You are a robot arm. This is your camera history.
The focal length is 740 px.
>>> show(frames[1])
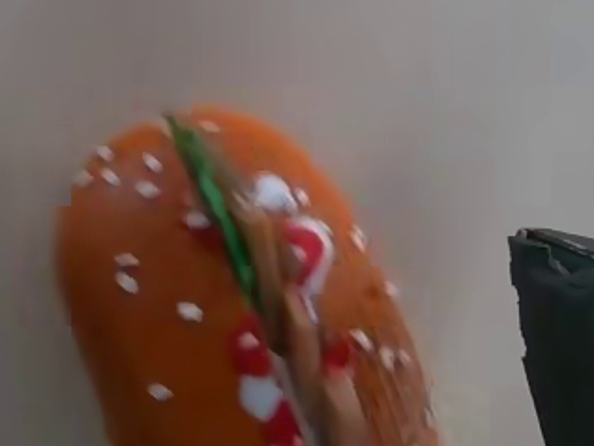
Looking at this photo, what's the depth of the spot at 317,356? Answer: 9.7 cm
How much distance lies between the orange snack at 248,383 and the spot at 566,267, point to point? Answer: 4.0 cm
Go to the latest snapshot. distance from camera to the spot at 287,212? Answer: 10.3 cm
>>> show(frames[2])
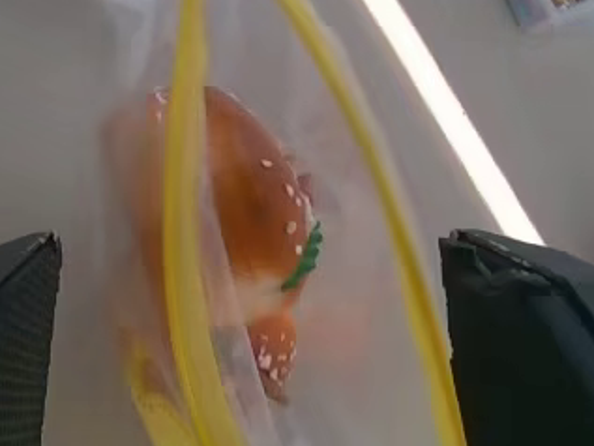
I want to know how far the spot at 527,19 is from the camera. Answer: 48.2 cm
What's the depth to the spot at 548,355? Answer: 7.6 cm
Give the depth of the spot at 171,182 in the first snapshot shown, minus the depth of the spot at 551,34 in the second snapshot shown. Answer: -39.8 cm
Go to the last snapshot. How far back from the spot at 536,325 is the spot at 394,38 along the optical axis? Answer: 32.3 cm
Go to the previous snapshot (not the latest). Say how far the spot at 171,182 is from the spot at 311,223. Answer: 2.1 cm
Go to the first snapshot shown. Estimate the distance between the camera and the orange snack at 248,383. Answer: 9.4 cm
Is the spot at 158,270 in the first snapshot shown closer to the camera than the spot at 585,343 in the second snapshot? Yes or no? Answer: no
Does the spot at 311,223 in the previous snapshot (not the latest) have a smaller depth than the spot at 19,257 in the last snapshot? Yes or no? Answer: no
